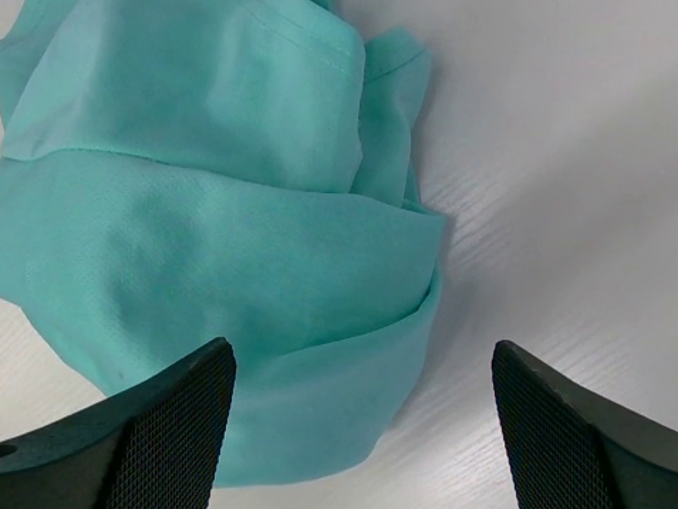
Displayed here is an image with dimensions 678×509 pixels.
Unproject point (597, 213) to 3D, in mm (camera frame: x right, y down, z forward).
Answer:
(112, -18, 235)

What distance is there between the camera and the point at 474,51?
248mm

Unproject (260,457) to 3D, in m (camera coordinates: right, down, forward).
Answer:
(-0.028, 0.073, 0.199)

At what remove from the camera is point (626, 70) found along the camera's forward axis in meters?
0.230

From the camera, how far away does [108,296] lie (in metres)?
0.179

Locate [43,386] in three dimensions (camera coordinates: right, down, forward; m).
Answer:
(-0.170, 0.076, 0.324)

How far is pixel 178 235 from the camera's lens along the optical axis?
18.5 centimetres

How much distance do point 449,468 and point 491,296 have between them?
8.5 centimetres

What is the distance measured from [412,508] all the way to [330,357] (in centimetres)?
11.9

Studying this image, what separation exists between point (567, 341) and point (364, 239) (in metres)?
0.109

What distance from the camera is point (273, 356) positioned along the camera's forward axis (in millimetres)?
189

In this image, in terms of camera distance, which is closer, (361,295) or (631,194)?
(361,295)

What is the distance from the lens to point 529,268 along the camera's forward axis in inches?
9.61

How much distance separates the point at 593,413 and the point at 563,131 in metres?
0.177

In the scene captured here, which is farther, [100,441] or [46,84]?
[46,84]

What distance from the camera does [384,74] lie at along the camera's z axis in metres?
0.225

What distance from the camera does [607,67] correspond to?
232 millimetres

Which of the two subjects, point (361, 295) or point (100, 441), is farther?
point (361, 295)

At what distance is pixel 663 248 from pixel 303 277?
0.154m

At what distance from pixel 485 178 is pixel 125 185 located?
0.149 m

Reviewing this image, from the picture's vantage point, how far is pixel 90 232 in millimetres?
182

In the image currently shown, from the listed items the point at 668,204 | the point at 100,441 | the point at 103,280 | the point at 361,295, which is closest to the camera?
the point at 100,441

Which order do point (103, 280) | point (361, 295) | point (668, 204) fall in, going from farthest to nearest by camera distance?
point (668, 204) → point (361, 295) → point (103, 280)
